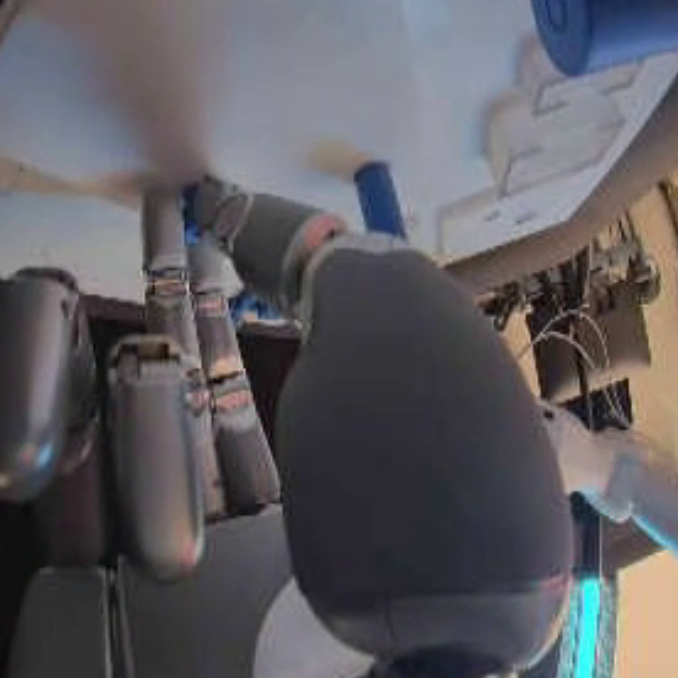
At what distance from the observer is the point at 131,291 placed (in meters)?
0.18

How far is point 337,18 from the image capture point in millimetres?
74

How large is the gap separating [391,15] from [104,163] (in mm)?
99

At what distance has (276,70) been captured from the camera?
0.271 ft

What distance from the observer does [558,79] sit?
0.350 feet

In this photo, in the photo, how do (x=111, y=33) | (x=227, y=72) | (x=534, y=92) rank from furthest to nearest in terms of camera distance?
(x=534, y=92)
(x=227, y=72)
(x=111, y=33)

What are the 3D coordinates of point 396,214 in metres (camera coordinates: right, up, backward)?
(0.023, 0.039, -0.127)

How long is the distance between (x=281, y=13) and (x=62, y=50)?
5.5 cm

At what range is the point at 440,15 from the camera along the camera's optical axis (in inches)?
3.20

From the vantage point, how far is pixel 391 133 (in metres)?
0.13

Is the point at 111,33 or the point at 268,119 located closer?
the point at 111,33

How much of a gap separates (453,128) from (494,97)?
0.02 m

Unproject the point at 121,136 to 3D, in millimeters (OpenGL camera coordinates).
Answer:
(-66, 51, -80)

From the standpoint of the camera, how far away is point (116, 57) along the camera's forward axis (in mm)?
58

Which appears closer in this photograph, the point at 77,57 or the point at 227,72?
the point at 77,57

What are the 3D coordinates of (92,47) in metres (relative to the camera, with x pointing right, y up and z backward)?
(-0.056, 0.056, -0.052)

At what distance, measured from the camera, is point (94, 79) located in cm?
6.0

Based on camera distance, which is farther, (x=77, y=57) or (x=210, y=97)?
(x=210, y=97)

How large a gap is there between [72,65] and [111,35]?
1.3 cm

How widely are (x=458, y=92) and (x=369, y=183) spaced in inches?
1.86

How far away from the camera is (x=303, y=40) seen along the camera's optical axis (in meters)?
0.08

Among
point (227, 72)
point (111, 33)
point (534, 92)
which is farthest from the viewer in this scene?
point (534, 92)
